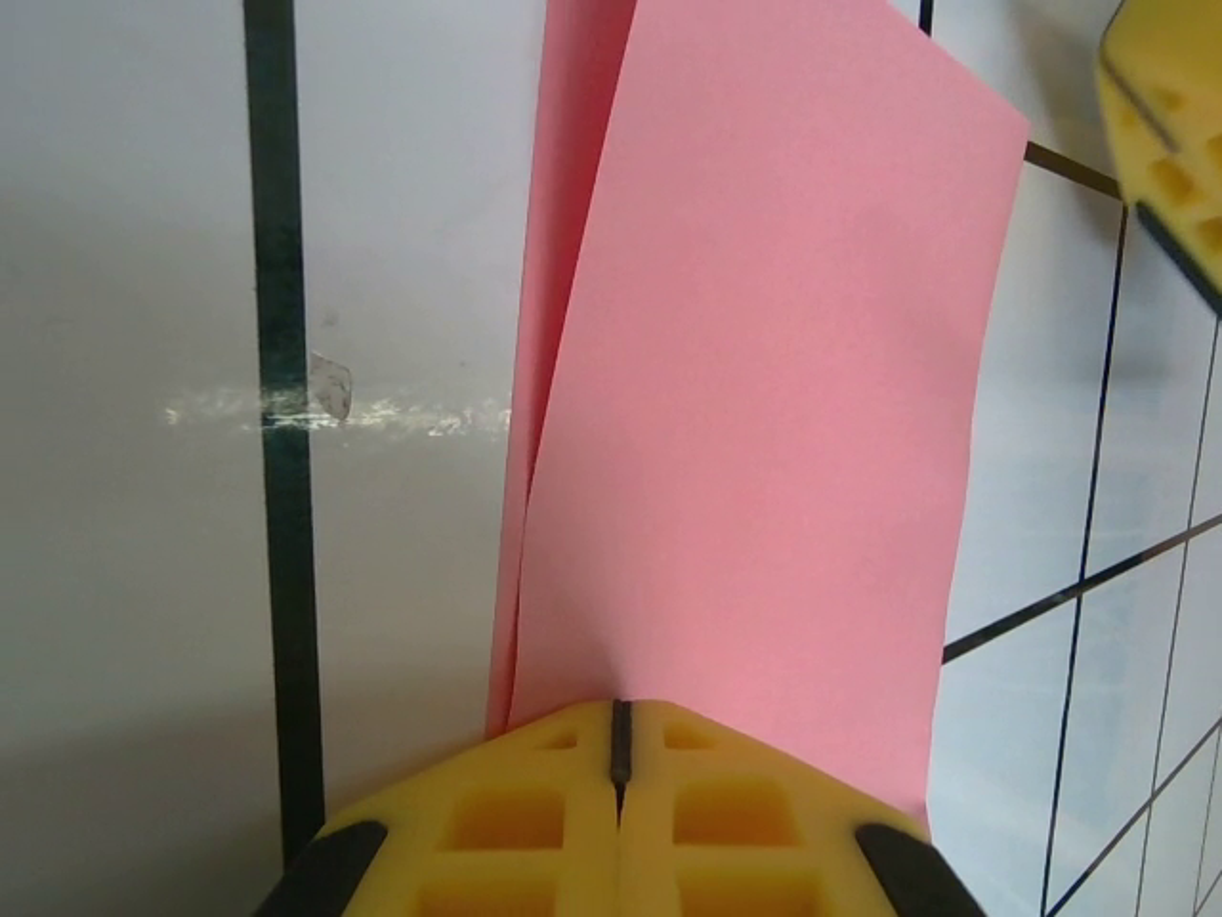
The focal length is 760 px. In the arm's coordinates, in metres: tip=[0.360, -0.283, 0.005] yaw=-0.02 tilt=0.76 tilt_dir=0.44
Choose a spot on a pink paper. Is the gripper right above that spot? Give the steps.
Pink paper: at (745, 511)
Going straight down, the gripper lands at: (607, 731)
Gap right in the picture: about 0.026 m
Gap up in the picture: about 0.025 m
Picture right, in the arm's axes = (cos(yaw), sin(yaw)) = (cos(-0.02), sin(-0.02)) = (1.000, -0.020)
Picture up, in the arm's axes = (-sin(yaw), cos(yaw)) = (0.020, 1.000)
Move = gap right * picture right + gap up * picture up = 0.026 * (1.000, -0.020) + 0.025 * (0.020, 1.000) = (0.026, 0.024) m
Goal = tip + move = (0.360, -0.283) + (0.026, 0.024) = (0.386, -0.259) m
Length of the move = sqrt(0.026^2 + 0.024^2) = 0.035 m
Lined up (within 0.02 m)? 0.035 >= 0.02, so no
